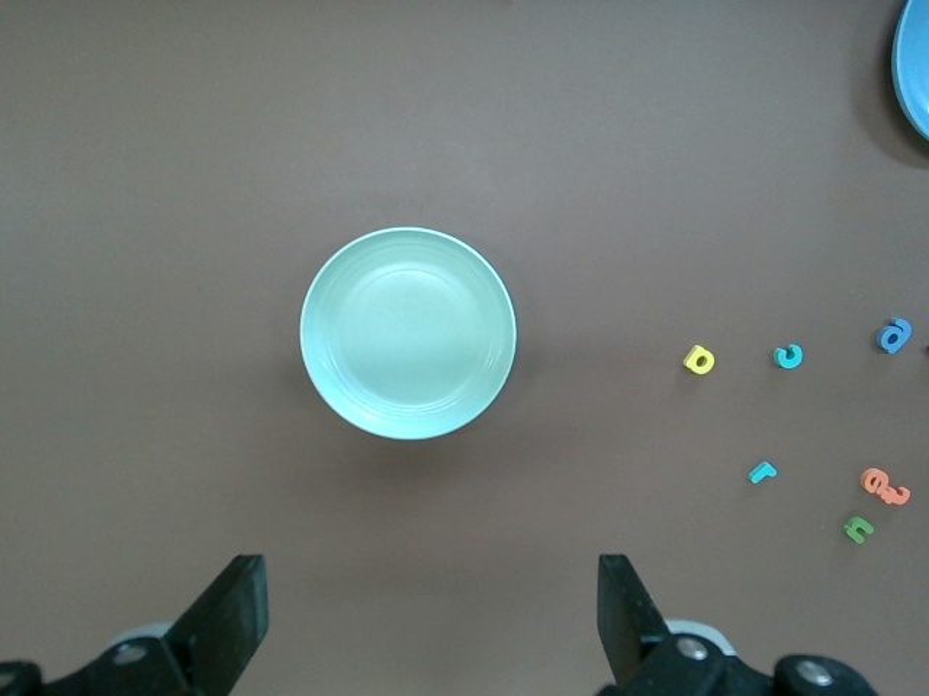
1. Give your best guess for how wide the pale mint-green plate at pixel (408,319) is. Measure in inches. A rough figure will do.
The pale mint-green plate at pixel (408,319): about 8 inches.
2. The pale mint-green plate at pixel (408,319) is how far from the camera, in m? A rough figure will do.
Approximately 0.53 meters.
